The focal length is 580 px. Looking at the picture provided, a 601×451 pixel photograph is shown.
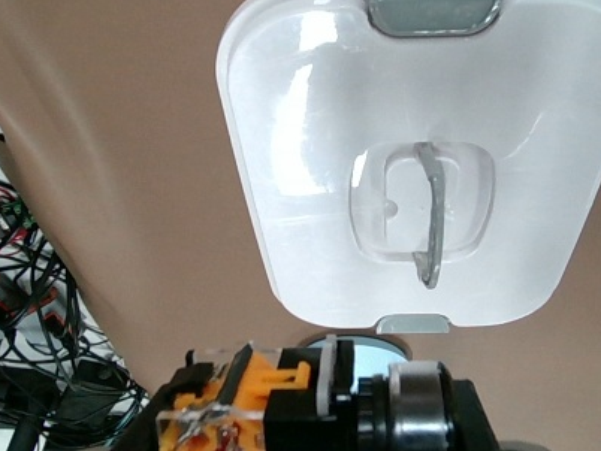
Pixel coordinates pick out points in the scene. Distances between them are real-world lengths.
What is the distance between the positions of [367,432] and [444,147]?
25.2 centimetres

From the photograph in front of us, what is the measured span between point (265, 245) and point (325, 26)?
0.193 m

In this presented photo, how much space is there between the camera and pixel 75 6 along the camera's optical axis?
1.520 ft

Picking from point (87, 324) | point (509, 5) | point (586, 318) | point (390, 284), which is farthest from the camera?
point (87, 324)

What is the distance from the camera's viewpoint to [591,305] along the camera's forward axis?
75.2 centimetres

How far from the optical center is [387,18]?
0.918ft

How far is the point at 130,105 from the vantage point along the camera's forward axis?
0.537 meters

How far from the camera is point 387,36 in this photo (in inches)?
11.40

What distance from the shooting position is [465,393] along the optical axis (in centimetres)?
14.2

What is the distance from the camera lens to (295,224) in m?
0.415

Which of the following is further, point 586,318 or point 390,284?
point 586,318

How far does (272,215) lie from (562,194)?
199 millimetres

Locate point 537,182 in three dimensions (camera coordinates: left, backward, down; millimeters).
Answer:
(-156, -367, -28)

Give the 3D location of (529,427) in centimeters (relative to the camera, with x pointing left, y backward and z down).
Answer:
(-44.2, -109.6, 39.0)

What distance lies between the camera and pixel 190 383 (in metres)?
0.139

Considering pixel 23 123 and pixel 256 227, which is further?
pixel 23 123

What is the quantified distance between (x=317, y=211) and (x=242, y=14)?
15.2 centimetres

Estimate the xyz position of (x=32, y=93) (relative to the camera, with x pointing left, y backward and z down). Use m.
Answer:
(0.238, -0.530, -0.119)

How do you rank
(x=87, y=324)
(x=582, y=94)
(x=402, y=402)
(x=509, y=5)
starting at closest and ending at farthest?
(x=402, y=402) → (x=509, y=5) → (x=582, y=94) → (x=87, y=324)

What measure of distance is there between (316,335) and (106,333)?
30.9 centimetres

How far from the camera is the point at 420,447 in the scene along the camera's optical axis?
123 millimetres

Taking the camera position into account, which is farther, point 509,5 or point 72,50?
point 72,50

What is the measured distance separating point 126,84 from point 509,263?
1.180 ft
